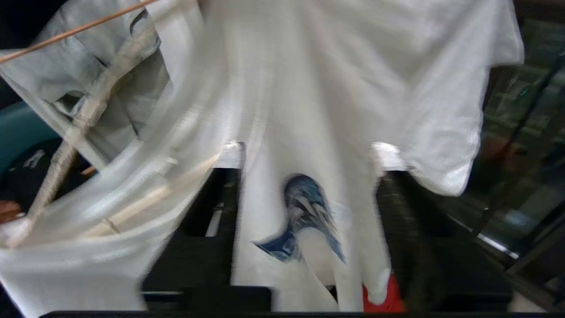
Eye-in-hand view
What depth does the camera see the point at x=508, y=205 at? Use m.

0.752 meters.

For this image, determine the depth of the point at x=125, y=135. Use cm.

88.7 centimeters.

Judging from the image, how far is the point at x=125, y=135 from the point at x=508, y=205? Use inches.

44.0 inches.

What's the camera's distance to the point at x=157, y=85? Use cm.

85.6 centimeters.

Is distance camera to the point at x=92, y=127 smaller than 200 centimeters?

Yes.

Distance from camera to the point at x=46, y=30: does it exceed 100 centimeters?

No.

